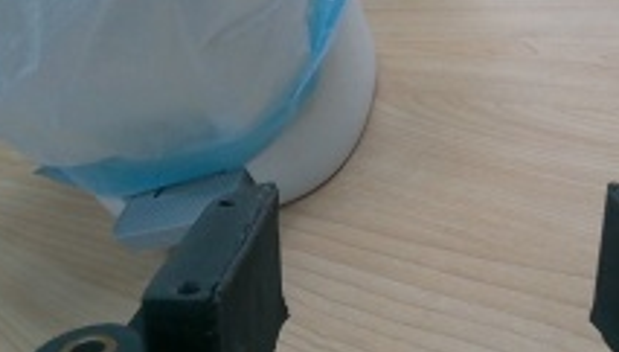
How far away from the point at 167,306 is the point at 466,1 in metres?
0.407

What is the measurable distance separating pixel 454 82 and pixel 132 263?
20.4cm

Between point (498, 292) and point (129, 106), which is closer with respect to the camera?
point (498, 292)

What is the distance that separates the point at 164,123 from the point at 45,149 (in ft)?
0.186

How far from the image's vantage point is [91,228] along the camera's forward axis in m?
0.393

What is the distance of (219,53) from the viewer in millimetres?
262

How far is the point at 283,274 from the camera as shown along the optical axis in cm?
29.3

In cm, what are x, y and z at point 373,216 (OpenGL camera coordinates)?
(3.1, -1.9, -29.9)

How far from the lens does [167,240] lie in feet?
1.001

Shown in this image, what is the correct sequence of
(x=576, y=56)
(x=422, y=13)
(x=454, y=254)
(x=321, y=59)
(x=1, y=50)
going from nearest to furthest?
(x=1, y=50)
(x=454, y=254)
(x=321, y=59)
(x=576, y=56)
(x=422, y=13)

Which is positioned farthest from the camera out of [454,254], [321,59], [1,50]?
[321,59]

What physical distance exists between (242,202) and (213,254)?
0.075 ft

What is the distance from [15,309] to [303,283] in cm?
17.2

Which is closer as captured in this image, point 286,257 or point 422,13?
point 286,257

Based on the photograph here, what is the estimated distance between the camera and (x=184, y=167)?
0.313 m

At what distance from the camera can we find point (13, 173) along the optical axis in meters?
0.503

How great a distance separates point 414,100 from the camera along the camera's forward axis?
1.191 ft

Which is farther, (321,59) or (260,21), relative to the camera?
(321,59)

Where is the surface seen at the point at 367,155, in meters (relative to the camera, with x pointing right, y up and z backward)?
(0.032, 0.011, -0.339)

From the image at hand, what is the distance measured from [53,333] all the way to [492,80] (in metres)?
0.265

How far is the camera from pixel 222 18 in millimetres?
253

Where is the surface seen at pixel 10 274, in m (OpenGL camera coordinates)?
(-0.172, -0.058, -0.388)

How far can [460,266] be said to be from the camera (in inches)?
9.99
